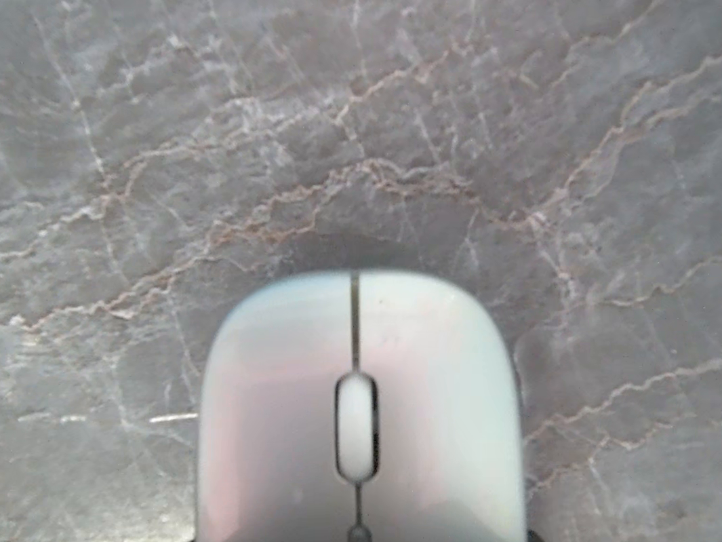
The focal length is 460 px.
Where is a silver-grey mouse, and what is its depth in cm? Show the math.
Pixel: (362, 541)
Edges: (197, 502), (523, 499)
Apparent size = sqrt((523 - 197)^2 + (502 - 499)^2) = 326 px
Actual size ≈ 5.2 cm
Depth = focal length * actual size / apparent size = 460 * 5.2 / 326 = 7.3 cm
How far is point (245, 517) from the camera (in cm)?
7.1
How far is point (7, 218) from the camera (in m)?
0.094
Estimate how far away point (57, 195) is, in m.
0.094
